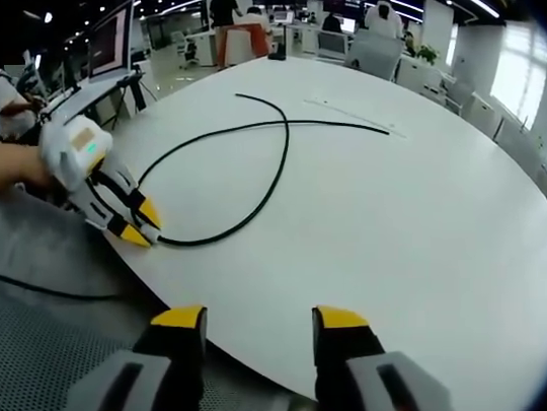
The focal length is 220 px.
depth reading for the surface at 396,252 ... 26 cm.
true distance the surface at 257,266 to the surface at 325,113 ... 43 cm.
camera range to the surface at 325,113 ... 50 cm.
